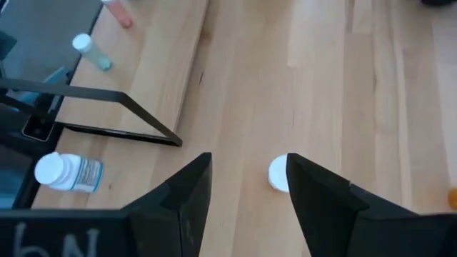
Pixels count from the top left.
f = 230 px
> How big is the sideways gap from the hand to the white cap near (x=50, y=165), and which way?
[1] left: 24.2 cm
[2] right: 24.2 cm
[1] left: 24.2 cm
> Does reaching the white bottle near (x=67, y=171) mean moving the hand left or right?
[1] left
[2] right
[1] left
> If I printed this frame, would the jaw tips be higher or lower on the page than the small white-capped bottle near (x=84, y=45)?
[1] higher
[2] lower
[2] lower
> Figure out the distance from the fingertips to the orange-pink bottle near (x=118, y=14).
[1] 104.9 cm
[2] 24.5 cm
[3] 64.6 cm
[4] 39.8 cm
[4] 39.8 cm
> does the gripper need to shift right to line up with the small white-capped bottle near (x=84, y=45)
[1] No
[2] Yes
[1] No
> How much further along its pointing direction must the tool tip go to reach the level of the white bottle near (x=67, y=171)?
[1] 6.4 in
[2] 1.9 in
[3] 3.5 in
[1] 6.4 in
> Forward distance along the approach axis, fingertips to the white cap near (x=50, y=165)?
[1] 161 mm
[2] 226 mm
[1] 161 mm
